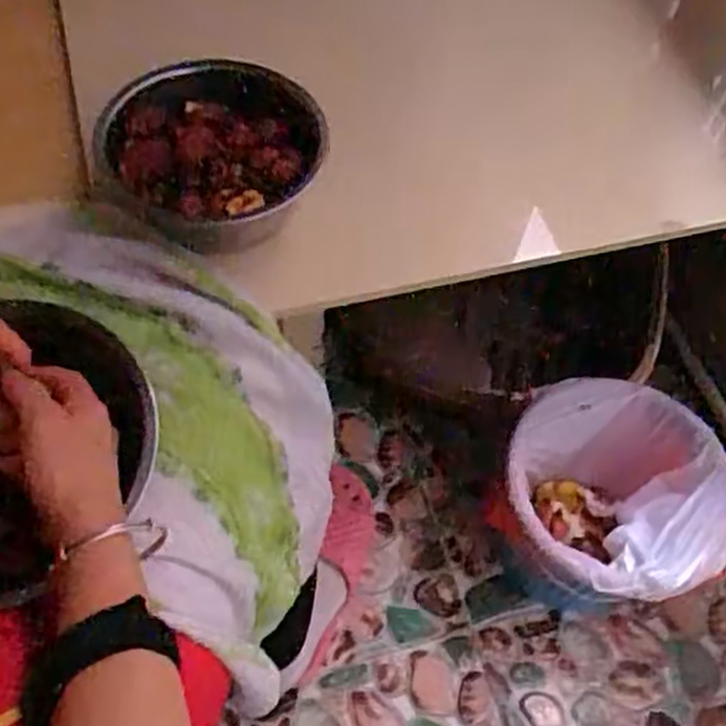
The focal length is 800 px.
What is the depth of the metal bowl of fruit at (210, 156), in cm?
60.9
